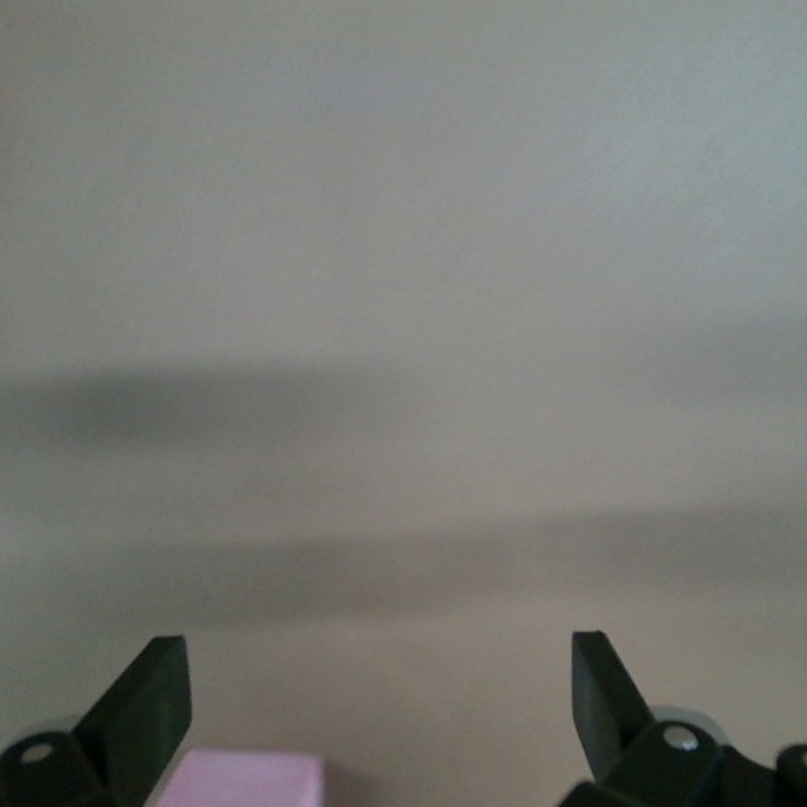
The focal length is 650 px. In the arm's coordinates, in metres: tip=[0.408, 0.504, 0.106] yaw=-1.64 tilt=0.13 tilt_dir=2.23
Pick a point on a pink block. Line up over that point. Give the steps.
Pink block: pixel (210, 777)
Spot straight below the gripper: (421, 499)
Error right in the picture ~ -0.094 m
Error up in the picture ~ -0.126 m
Picture right, in the arm's axes = (cos(yaw), sin(yaw)) = (cos(-1.64), sin(-1.64)) = (-0.069, -0.998)
Picture up, in the arm's axes = (-sin(yaw), cos(yaw)) = (0.998, -0.069)
Move = error right * picture right + error up * picture up = -0.094 * (-0.069, -0.998) + (-0.126) * (0.998, -0.069) = (-0.119, 0.103) m
Goal = tip + move = (0.408, 0.504) + (-0.119, 0.103) = (0.289, 0.607) m
Length of the move = sqrt((-0.119)**2 + 0.103**2) = 0.157 m
Already lined up (within 0.02 m)? 0.157 >= 0.02, so no
